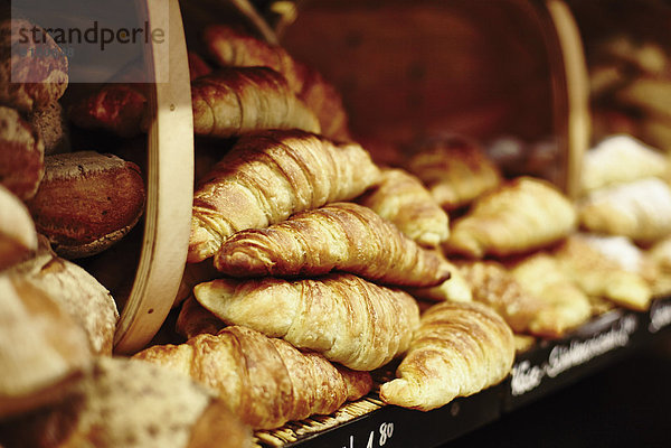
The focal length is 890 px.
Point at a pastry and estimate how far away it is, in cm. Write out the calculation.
Position in the image: (332, 248)
Opposite edges: (223, 245), (446, 263)
Apparent size = √((446 − 223)² + (263 − 245)²) = 224 px
Physical size ≈ 15.0 cm
Depth = focal length × physical size ÷ apparent size = 890 × 15.0 ÷ 224 = 59.6 cm
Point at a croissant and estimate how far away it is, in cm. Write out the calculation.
Position in the image: (263, 375)
Opposite edges: (138, 353), (361, 395)
Apparent size = √((361 − 138)² + (395 − 353)²) = 227 px
Physical size ≈ 13.5 cm
Depth = focal length × physical size ÷ apparent size = 890 × 13.5 ÷ 227 = 52.9 cm
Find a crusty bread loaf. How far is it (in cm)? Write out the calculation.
Position in the image: (87, 202)
Opposite edges: (37, 229), (139, 173)
Apparent size = √((139 − 37)² + (229 − 173)²) = 116 px
Physical size ≈ 7.1 cm
Depth = focal length × physical size ÷ apparent size = 890 × 7.1 ÷ 116 = 54.5 cm
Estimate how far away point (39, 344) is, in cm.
41.3
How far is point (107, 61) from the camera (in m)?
0.609
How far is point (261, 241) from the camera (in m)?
0.552
